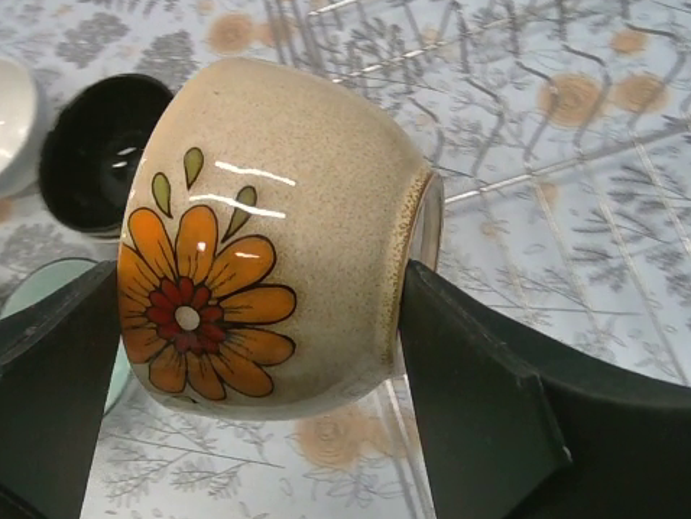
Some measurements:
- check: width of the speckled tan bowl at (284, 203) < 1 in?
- nope
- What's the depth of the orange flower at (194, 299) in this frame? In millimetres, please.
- approximately 127 mm
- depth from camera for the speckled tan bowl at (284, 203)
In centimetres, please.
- approximately 12.4 cm
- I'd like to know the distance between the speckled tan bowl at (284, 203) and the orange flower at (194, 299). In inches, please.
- approximately 1.2 in
